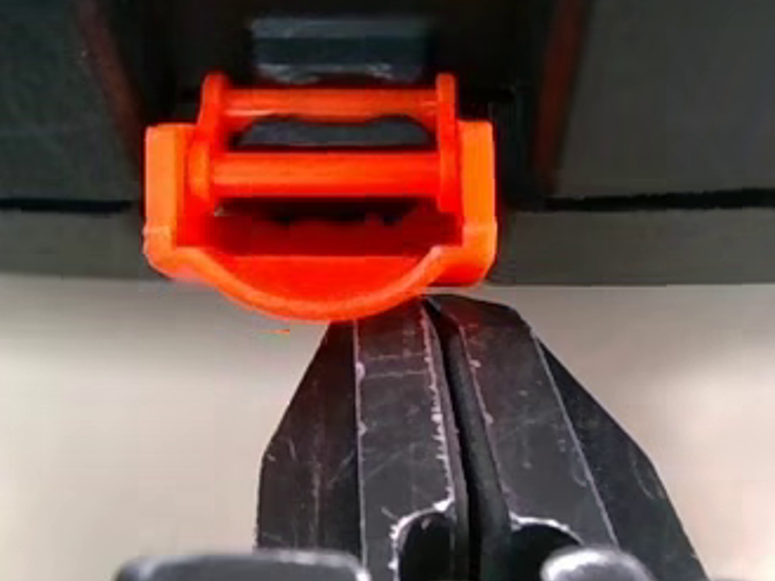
The true length of the orange latch near x=321, y=231, not its pixel size, is 27 millimetres.
The true width of the orange latch near x=321, y=231 is 19 millimetres.
